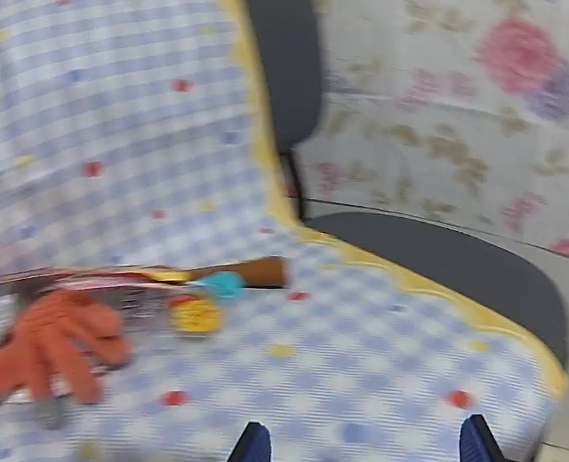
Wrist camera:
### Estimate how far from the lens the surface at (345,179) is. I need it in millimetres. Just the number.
689

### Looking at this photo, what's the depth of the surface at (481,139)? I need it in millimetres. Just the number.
548

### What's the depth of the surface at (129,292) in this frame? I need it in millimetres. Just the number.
329

